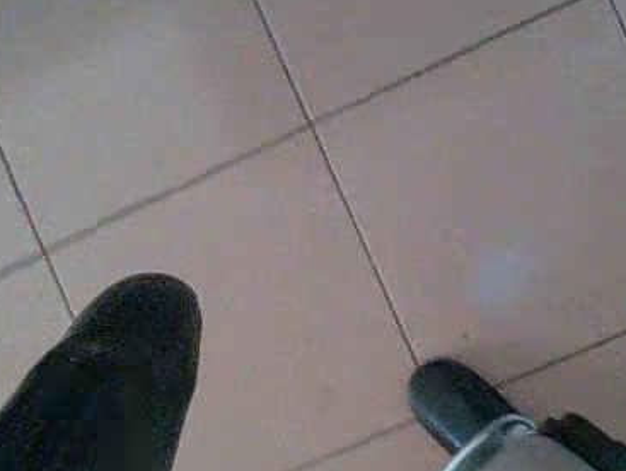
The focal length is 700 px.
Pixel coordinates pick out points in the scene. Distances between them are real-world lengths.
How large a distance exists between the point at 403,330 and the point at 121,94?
0.356m

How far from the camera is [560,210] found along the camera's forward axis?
61.6 centimetres

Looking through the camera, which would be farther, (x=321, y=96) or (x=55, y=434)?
(x=321, y=96)

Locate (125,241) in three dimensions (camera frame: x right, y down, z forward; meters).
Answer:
(-0.184, 0.007, 0.700)

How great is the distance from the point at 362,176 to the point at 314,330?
15.3 centimetres

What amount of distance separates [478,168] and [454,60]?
101 millimetres

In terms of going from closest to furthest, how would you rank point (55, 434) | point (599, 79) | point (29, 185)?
point (55, 434) → point (599, 79) → point (29, 185)

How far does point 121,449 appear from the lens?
0.074 metres

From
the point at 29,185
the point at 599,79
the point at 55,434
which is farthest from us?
the point at 29,185

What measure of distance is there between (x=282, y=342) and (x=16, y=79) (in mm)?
371

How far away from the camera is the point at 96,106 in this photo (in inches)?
27.79

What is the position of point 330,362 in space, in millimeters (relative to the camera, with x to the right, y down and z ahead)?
(16, 123, 662)

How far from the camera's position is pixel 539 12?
2.033ft

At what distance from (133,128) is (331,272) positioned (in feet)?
0.784

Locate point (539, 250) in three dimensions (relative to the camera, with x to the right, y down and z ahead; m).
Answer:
(0.208, 0.013, 0.620)

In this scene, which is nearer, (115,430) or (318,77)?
(115,430)

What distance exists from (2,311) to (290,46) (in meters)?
0.394

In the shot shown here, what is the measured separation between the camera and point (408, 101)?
25.34 inches

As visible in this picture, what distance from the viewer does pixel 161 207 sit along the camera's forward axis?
0.693 meters

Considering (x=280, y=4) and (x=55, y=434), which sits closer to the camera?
(x=55, y=434)

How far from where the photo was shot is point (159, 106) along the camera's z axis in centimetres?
69.3

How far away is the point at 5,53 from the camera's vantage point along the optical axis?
72.5 centimetres

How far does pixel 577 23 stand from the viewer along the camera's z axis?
0.614m
